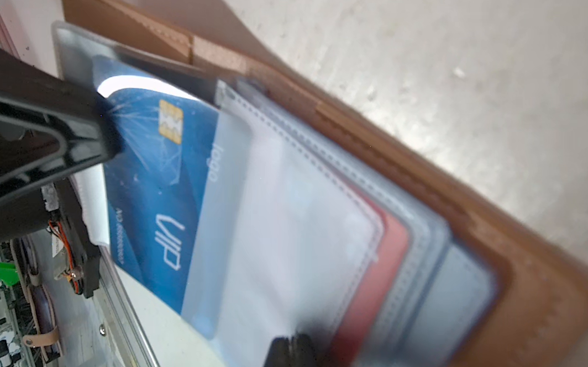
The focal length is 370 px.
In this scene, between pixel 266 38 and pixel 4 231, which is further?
pixel 4 231

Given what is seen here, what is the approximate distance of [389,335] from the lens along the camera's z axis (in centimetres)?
8.0

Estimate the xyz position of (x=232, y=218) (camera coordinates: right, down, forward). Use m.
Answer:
(-0.018, 0.009, 0.106)

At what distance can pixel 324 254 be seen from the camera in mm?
85

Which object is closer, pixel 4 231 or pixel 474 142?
pixel 474 142

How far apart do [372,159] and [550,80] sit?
0.034m

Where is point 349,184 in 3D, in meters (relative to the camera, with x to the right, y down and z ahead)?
(0.011, 0.000, 0.076)

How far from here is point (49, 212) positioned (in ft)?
1.089

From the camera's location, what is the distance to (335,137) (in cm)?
8.3

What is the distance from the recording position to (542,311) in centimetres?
6.3

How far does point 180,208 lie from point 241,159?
0.113ft

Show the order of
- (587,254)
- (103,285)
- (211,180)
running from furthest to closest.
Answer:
(103,285) → (211,180) → (587,254)

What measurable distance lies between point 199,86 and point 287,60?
0.079 feet

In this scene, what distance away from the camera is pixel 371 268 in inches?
3.06

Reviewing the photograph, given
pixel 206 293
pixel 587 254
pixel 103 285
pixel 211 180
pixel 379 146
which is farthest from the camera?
pixel 103 285

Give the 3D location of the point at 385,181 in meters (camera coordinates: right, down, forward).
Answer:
(0.018, -0.001, 0.073)

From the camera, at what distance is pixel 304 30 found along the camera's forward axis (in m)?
0.081

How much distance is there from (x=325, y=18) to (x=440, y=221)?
0.144 ft

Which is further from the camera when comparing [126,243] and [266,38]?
[126,243]

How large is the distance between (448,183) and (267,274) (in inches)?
2.13

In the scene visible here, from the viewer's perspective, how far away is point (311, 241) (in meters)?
0.087

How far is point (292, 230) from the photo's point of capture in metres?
0.090

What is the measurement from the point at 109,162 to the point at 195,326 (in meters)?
0.063
